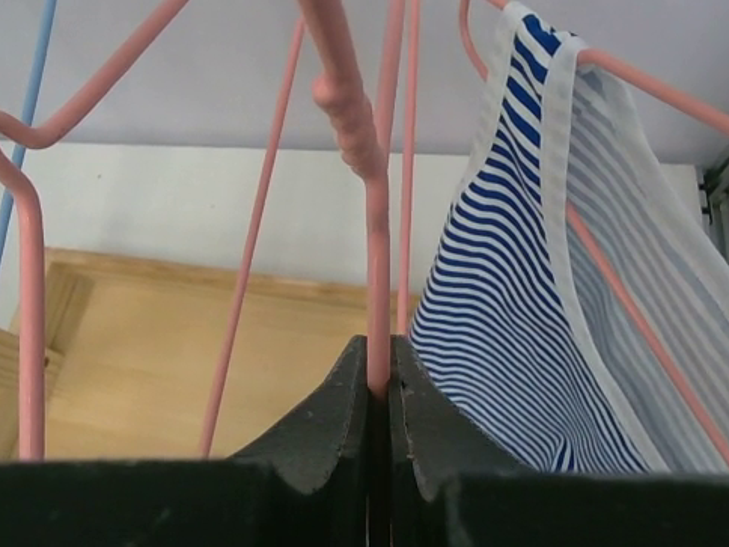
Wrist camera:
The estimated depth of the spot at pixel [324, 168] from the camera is 66.0 cm.
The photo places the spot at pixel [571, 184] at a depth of 21.6 cm.
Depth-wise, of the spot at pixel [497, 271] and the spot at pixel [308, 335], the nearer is the spot at pixel [497, 271].
